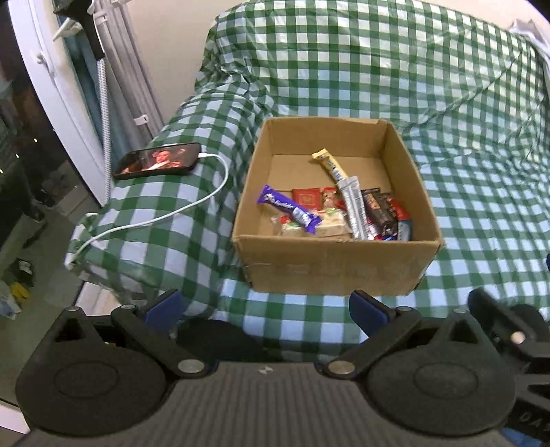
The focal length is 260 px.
So how far is the yellow-ended bar seen at 328,165 from the dark brown bar seen at 380,211?
=> 164 mm
Please compute the straight-line distance between the long silver stick pack seen at 354,208 and the open cardboard box seen at 339,264.
=> 148 mm
need distance the spot at 254,314 to the purple chocolate bar seen at 292,208
=> 176 mm
What's the depth of the purple chocolate bar seen at 292,208 in this frame?
=> 402 mm
Say the depth of the yellow-ended bar seen at 328,165.
=> 519 mm
Report the point-to-point distance between the flat red packet seen at 307,198 and the phone seen at 159,165.
=> 275 mm
If I drew a straight line from the green-and-white checked cover seen at 481,154 to the spot at 254,348, how long would it be?
=> 804 mm
Find the distance between the flat red packet seen at 307,198 and the camera.
=> 480 mm
